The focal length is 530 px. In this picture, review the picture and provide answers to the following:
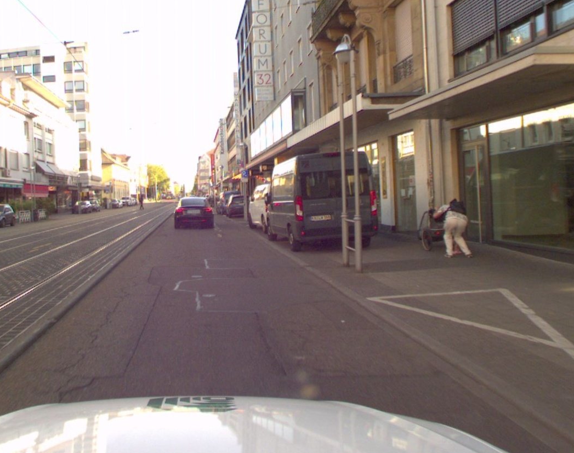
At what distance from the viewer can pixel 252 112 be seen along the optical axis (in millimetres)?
51875

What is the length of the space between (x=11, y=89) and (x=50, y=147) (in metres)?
13.8

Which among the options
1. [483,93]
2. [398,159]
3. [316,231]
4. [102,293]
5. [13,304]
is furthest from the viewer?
[398,159]

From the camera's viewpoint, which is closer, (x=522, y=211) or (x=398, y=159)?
(x=522, y=211)

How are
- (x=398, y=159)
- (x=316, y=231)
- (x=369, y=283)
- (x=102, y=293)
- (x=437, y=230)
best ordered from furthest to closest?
(x=398, y=159)
(x=316, y=231)
(x=437, y=230)
(x=369, y=283)
(x=102, y=293)

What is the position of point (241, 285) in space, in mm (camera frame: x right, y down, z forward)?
(-841, 957, 8984)

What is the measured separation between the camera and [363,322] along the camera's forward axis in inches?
260

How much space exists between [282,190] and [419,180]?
12.8 feet

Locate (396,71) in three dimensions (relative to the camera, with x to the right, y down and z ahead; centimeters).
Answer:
(329, -493, 1775)

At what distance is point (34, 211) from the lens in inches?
1599

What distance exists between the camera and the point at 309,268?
11.0 meters

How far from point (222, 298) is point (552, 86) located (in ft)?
23.4

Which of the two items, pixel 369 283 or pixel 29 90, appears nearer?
pixel 369 283

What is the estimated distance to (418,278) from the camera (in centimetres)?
942

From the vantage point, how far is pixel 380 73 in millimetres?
18266

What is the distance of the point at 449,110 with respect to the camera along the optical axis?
42.6 feet

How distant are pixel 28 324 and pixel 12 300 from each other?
1.76 m

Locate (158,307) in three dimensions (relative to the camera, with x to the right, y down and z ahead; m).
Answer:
(-1.81, 1.10, 7.18)

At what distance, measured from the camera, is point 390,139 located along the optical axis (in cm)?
1771

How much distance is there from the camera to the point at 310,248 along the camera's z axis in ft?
47.0

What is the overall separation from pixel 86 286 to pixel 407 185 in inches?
486

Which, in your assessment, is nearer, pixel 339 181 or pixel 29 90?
pixel 339 181

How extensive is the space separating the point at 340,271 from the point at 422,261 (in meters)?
1.84
